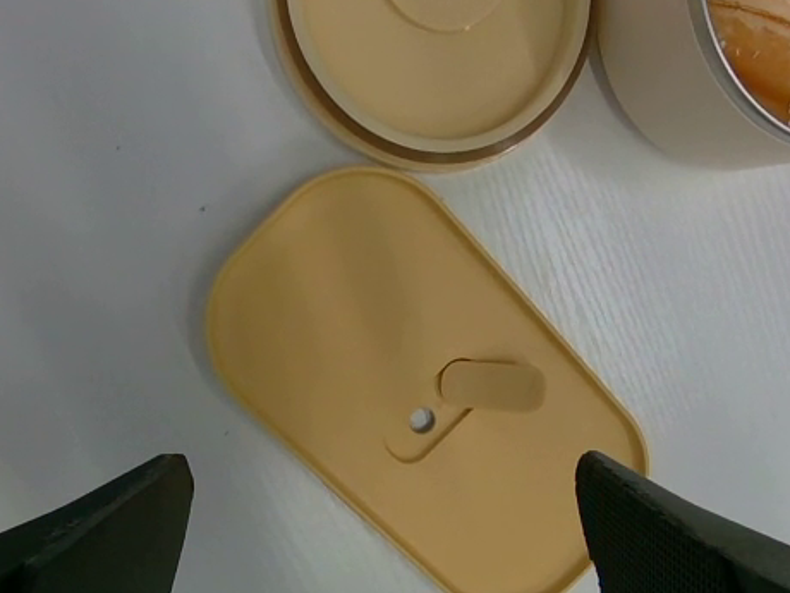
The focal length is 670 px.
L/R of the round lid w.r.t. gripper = Right
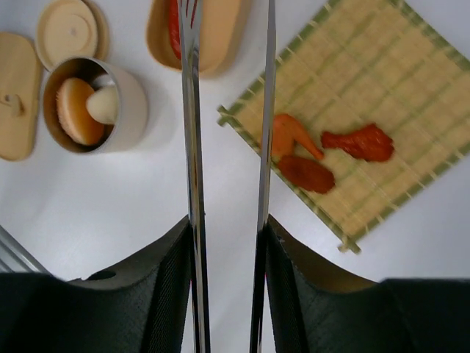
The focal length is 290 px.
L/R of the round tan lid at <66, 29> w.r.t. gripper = Left
